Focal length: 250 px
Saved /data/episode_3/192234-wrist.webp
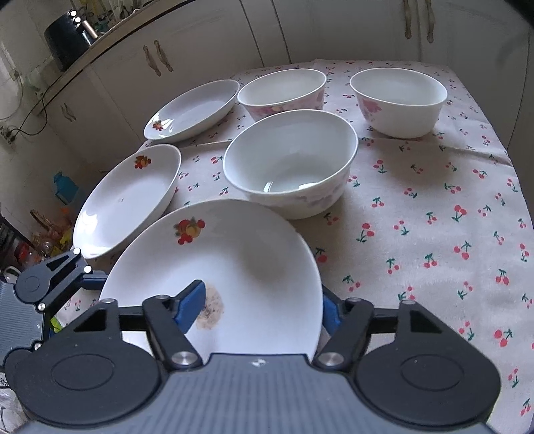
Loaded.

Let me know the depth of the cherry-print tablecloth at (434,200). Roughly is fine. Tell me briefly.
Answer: It's about 174 mm away.
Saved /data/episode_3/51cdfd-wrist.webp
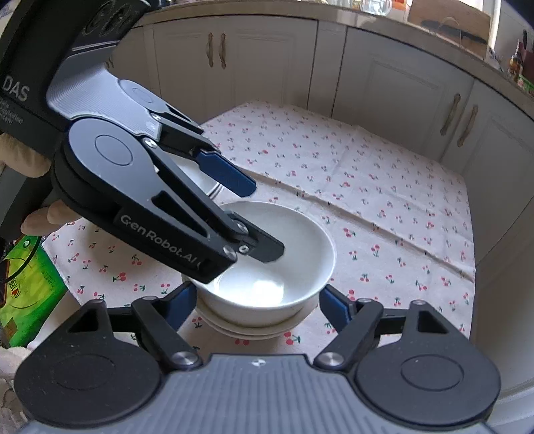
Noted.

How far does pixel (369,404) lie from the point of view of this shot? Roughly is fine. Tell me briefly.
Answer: The depth is 37 mm.
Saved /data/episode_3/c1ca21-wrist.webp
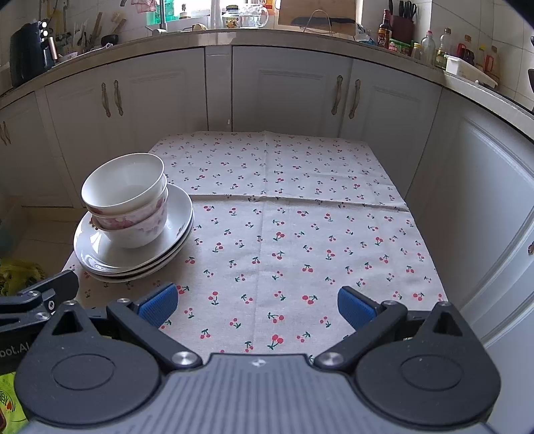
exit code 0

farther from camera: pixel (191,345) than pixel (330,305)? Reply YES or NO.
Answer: NO.
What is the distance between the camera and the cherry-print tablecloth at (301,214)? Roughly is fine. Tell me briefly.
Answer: Somewhere near 393 mm.
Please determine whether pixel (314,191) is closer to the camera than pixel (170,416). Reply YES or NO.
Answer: NO.
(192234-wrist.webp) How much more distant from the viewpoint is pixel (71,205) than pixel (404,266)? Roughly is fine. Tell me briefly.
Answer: Pixel (71,205) sits 1151 mm further back.
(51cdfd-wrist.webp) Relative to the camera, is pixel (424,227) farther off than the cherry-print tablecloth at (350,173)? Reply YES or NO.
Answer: NO.
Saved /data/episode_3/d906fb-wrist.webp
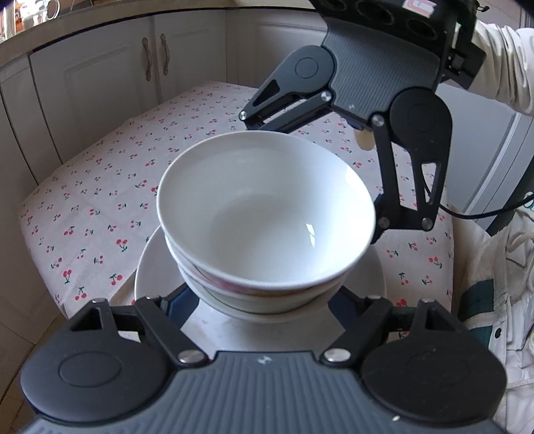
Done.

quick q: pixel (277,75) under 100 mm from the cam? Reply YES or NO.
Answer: NO.
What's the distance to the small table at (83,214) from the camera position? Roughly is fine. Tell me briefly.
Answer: 273 mm from the camera.
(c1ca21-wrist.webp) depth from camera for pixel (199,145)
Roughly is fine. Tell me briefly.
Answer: 570 mm, roughly.
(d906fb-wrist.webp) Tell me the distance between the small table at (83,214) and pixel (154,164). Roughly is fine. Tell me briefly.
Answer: 130 mm or so.
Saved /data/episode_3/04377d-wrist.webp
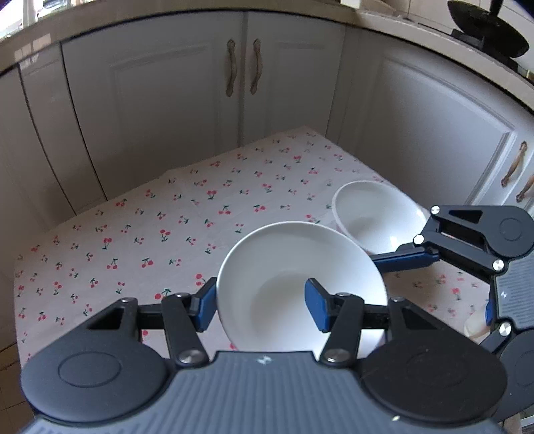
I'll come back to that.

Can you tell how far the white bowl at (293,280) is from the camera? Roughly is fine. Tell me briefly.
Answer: Around 186 mm.
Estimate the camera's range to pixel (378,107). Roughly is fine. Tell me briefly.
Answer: Roughly 655 mm from the viewpoint.
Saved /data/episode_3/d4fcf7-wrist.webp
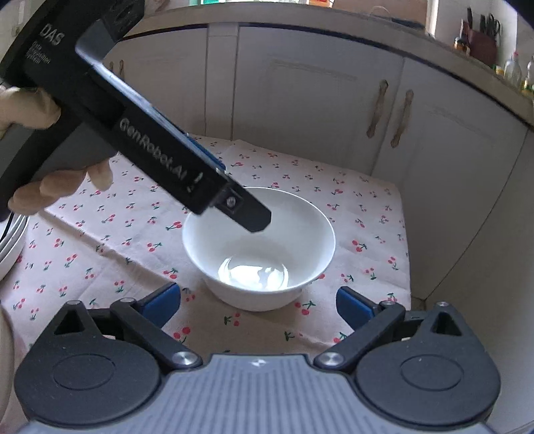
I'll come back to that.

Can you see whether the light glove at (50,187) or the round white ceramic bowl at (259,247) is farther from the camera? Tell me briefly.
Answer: The round white ceramic bowl, by depth.
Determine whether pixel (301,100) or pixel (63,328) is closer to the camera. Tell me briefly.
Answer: Pixel (63,328) sits closer.
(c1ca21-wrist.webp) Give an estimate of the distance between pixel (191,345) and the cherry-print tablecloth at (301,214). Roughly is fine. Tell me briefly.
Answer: ~255 mm
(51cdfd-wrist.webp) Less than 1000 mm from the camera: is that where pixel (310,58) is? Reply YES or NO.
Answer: YES.
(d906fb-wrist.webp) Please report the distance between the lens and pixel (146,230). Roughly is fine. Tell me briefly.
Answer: Pixel (146,230) sits about 264 mm away.
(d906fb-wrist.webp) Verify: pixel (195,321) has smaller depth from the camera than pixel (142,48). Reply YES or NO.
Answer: YES.
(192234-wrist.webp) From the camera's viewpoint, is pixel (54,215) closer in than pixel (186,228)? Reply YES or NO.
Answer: NO.
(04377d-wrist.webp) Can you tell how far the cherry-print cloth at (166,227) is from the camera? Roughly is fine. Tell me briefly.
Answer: Depth: 280 mm.
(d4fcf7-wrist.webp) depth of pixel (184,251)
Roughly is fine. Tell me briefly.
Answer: The depth is 228 mm.
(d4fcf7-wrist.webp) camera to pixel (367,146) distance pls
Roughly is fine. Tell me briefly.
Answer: That's 532 mm.
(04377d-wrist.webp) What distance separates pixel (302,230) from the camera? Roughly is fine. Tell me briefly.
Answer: That's 186 mm.
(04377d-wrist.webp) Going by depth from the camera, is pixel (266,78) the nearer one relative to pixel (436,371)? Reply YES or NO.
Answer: NO.
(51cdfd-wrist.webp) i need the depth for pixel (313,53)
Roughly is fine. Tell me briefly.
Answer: The camera is 597 mm from pixel (313,53).
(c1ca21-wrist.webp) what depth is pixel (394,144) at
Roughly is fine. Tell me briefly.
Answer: Somewhere near 812 mm.
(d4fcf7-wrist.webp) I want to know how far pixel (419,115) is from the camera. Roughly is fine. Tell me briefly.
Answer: Somewhere near 423 mm.
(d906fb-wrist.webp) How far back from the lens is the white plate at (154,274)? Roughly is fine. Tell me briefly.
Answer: 195 mm, roughly.
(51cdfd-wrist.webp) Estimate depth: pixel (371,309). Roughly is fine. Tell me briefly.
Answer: Around 89 mm.
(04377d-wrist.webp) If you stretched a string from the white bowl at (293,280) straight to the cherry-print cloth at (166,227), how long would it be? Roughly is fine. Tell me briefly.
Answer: ~172 mm
